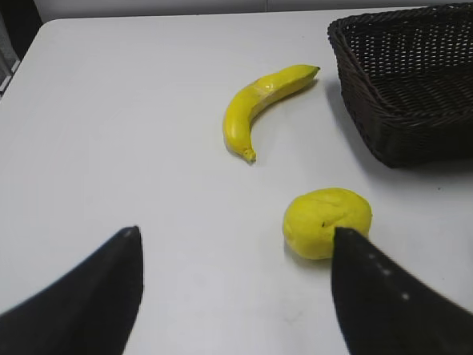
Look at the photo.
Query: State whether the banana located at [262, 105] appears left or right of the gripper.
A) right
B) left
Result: A) right
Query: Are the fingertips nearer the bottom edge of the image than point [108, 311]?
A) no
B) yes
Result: A) no
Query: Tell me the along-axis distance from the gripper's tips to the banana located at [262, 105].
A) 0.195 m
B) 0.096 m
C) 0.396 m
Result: C) 0.396 m
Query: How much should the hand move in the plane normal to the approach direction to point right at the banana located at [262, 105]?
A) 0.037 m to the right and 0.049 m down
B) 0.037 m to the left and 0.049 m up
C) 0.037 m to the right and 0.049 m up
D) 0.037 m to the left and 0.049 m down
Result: A) 0.037 m to the right and 0.049 m down
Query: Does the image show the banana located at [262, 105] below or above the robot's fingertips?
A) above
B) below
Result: A) above
